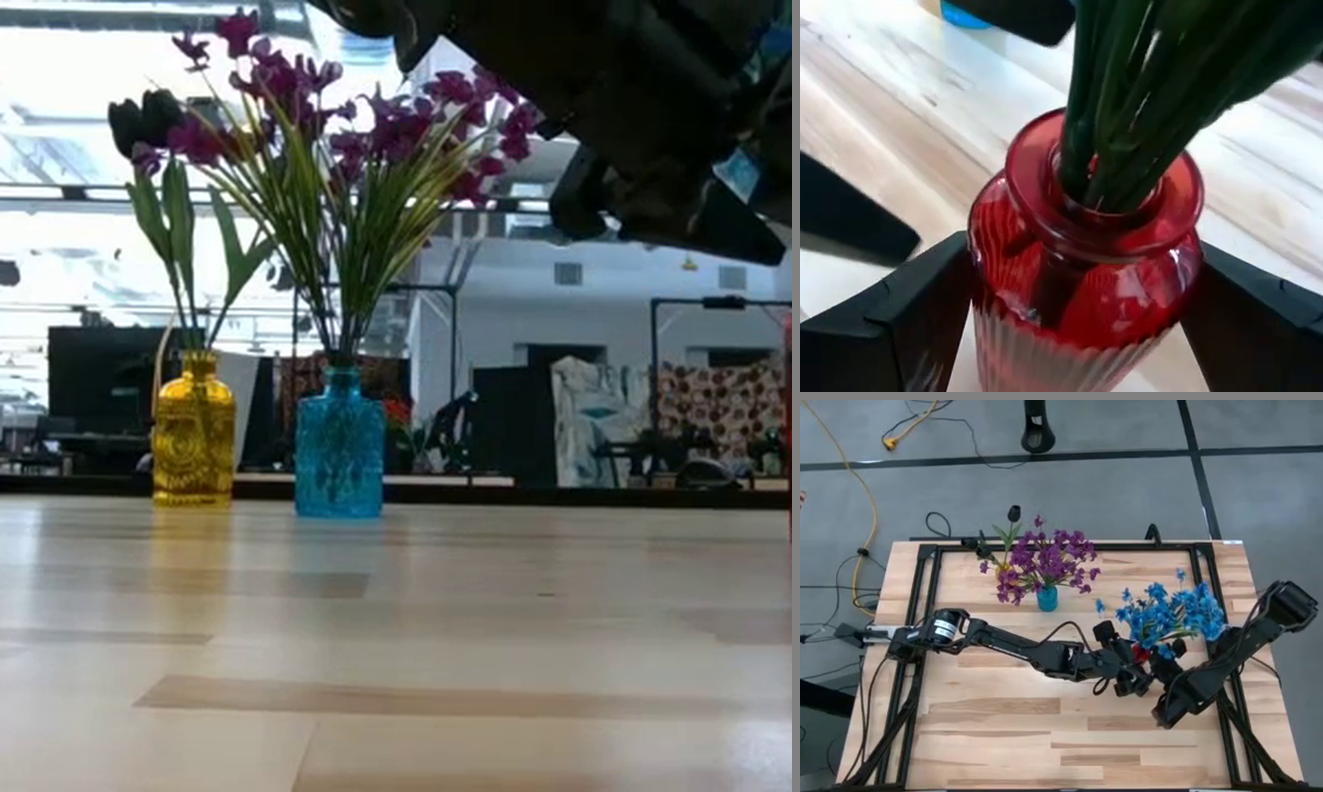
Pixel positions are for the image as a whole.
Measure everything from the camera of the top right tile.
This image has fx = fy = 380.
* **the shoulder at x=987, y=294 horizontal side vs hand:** Left
